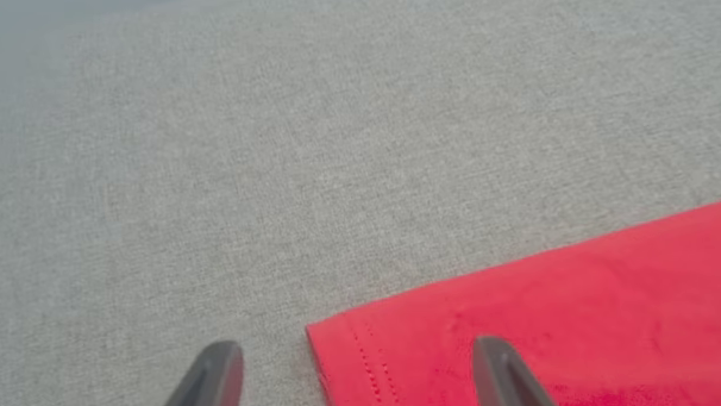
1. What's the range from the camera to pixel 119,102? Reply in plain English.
I'd estimate 29.4 cm.
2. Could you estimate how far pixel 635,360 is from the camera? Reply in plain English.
About 17.2 cm.
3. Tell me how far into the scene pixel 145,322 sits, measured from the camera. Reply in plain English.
Pixel 145,322 sits about 20.5 cm away.
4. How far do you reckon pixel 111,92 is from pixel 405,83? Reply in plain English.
Roughly 14.6 cm in a straight line.
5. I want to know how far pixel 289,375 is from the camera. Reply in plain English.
Roughly 18.8 cm from the viewpoint.
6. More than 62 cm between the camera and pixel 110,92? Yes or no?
no
